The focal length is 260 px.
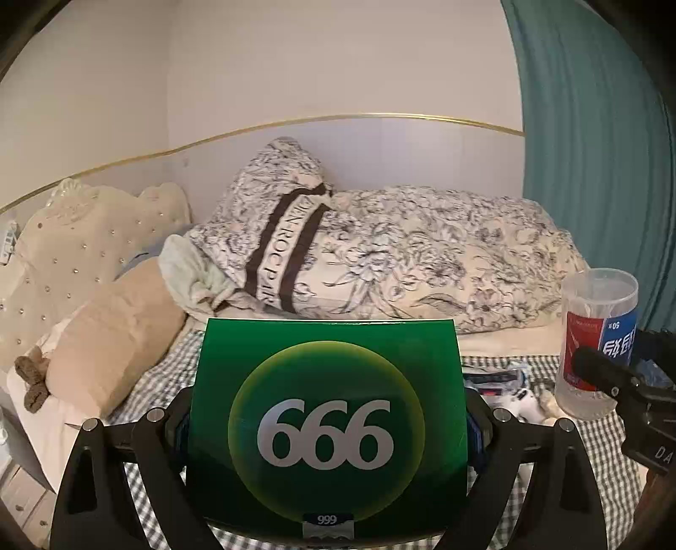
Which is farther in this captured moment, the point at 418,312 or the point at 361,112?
the point at 361,112

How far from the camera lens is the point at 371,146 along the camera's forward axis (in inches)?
42.38

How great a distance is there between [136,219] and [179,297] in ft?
2.872

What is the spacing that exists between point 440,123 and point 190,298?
1215 mm

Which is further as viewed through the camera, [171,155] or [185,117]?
[171,155]

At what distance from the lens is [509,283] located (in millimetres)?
532

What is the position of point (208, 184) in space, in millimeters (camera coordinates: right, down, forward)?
(-735, -652, 1392)

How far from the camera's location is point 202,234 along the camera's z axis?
67.6 centimetres

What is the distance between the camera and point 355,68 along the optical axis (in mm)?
895

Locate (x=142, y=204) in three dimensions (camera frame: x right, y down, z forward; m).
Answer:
(-1.045, -0.480, 1.137)

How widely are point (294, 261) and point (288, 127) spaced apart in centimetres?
94.3

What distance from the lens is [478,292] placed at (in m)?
0.533

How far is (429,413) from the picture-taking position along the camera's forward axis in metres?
0.068

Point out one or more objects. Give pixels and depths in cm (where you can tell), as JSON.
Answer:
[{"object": "green medicine box", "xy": [325, 427], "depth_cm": 6.8}, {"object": "jar", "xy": [597, 339]}, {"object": "teal curtain", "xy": [590, 127]}, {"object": "tufted headboard", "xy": [76, 237]}, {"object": "floral duvet", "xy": [422, 258], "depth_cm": 57.3}]

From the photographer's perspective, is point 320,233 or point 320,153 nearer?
point 320,233

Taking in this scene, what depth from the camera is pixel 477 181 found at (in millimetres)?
1008

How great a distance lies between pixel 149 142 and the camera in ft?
3.771

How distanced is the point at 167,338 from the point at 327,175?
1.019 meters
